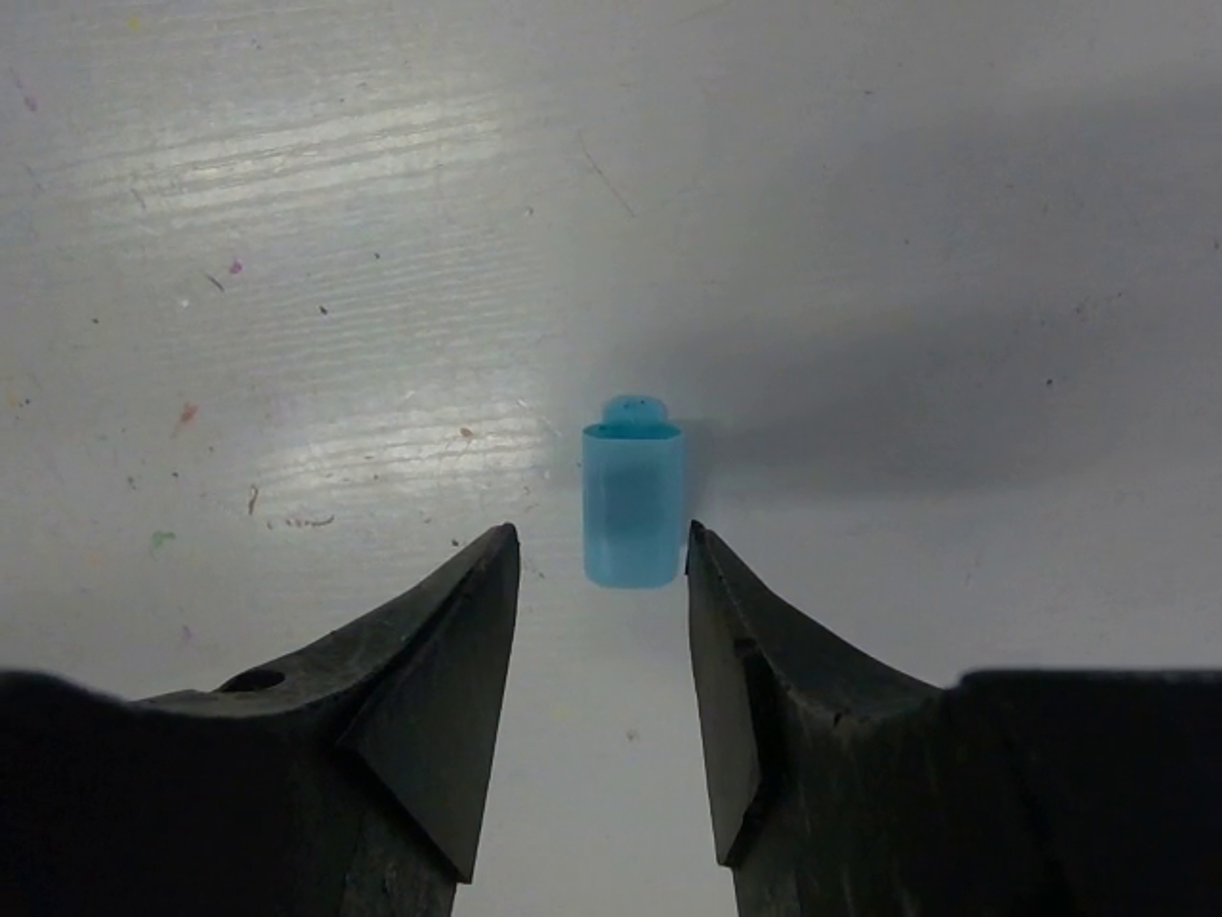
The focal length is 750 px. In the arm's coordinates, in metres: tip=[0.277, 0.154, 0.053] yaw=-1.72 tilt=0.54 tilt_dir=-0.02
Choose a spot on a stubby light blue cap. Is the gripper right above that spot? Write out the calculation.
Stubby light blue cap: pixel (634, 495)
Going straight down, the gripper lands at: (615, 492)
Error right in the picture ≈ 0.004 m
Error up in the picture ≈ 0.000 m
Picture right, in the arm's axes = (cos(yaw), sin(yaw)) = (cos(-1.72), sin(-1.72)) = (-0.149, -0.989)
Picture up, in the arm's axes = (-sin(yaw), cos(yaw)) = (0.989, -0.149)
Move = error right × picture right + error up × picture up = 0.004 × (-0.149, -0.989) + 0.000 × (0.989, -0.149) = (-0.001, -0.004) m
New position = tip + move = (0.277, 0.154) + (-0.001, -0.004) = (0.276, 0.150) m
Length of the move = √((-0.001)² + (-0.004)²) = 0.004 m
Lined up (within 0.02 m)? 0.004 < 0.02, so yes
